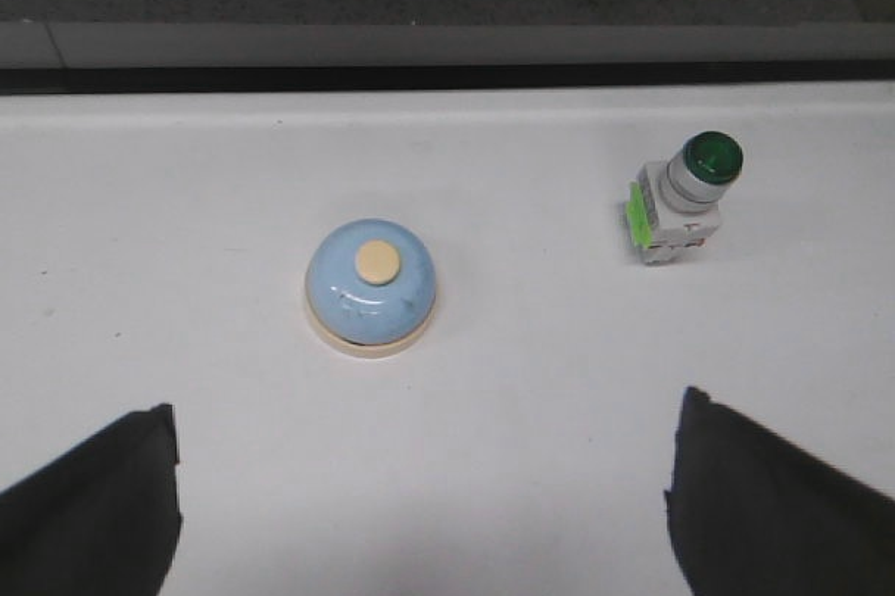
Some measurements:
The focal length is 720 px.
Operator: I need to know whether the bell is less than 10 inches from the hand's fingertips.
Robot: yes
